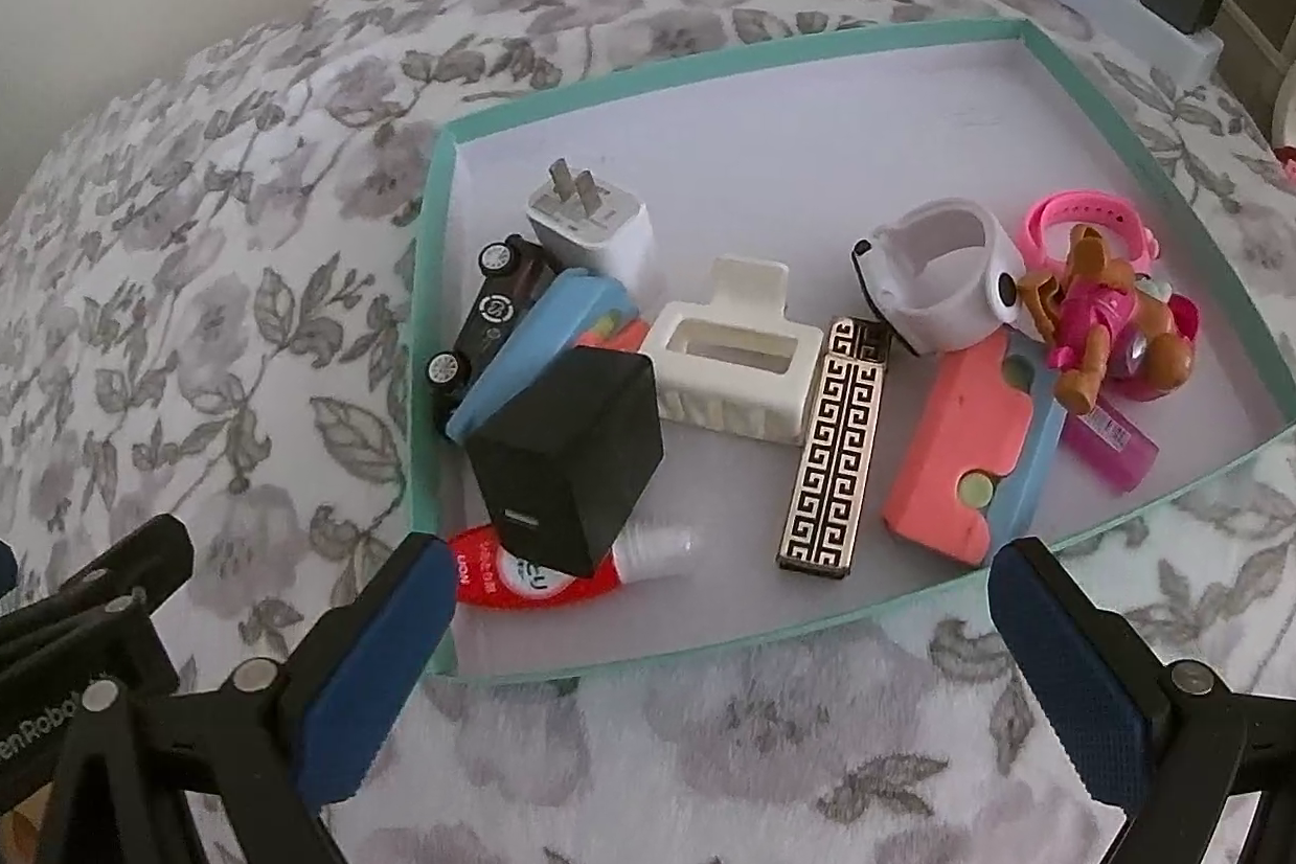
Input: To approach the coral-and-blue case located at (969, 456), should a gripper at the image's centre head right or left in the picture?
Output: right
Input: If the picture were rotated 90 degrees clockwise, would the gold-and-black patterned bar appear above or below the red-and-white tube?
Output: below
